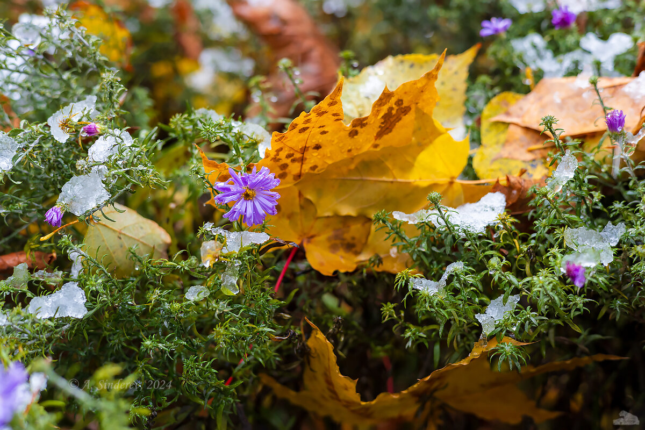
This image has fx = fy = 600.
closer to camera (pixel [353, 254] vs the purple aster flower at [249, 195]) - The purple aster flower at [249, 195]
pixel [378, 153] depth estimate - 11.1 inches
camera range to the orange fallen leaf at [422, 394] - 11.0 inches
lens-to-melting ice crystal at [463, 214] distance - 10.5 inches
pixel [600, 169] depth value - 10.8 inches
